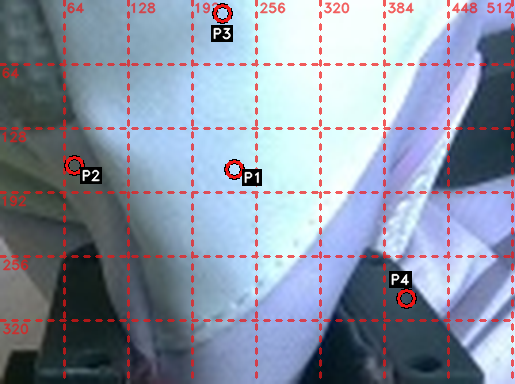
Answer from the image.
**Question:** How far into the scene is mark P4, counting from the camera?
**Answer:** ~0.089 metres

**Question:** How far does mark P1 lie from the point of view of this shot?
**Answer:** ~0.072 metres

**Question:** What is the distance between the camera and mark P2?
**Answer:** ~0.074 metres

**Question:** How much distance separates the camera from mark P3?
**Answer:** ~0.068 metres

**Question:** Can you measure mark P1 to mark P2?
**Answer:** ~0.015 metres

